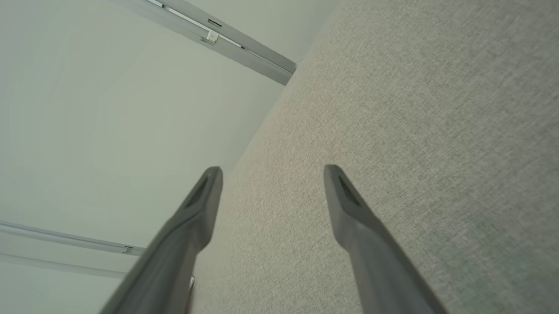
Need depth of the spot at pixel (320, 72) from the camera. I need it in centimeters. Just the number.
31.5

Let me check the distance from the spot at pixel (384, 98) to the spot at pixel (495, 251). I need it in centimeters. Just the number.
12.5

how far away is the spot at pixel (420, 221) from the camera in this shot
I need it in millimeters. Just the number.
155

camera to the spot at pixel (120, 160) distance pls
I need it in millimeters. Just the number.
836

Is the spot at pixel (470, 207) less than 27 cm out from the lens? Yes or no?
yes

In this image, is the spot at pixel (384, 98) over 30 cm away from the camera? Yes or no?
no

